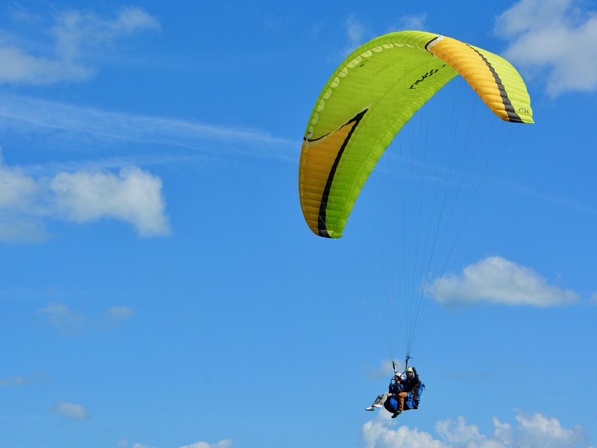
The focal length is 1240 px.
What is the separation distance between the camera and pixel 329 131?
35717 millimetres

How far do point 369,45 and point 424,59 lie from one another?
6.32 ft

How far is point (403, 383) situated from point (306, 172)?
712 cm

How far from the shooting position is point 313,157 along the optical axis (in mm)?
36034

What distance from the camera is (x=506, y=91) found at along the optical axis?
29.4m

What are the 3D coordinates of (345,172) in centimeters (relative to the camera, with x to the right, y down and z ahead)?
(137, -150, 3639)

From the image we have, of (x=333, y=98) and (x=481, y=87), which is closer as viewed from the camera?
(x=481, y=87)

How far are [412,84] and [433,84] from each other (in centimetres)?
74

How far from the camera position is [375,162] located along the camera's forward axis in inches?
1442

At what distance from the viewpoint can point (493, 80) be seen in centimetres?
2966

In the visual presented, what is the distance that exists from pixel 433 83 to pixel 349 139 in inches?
115

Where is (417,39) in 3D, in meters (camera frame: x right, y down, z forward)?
(3.06, -4.73, 31.81)

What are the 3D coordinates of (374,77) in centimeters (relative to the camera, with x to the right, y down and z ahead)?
(213, -412, 3489)

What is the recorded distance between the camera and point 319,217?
3687 cm

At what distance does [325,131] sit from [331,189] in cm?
186

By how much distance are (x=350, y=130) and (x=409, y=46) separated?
3919mm

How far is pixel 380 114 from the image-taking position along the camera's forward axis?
118 ft

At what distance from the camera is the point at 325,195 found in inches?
1440

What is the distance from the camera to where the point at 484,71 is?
30.1m
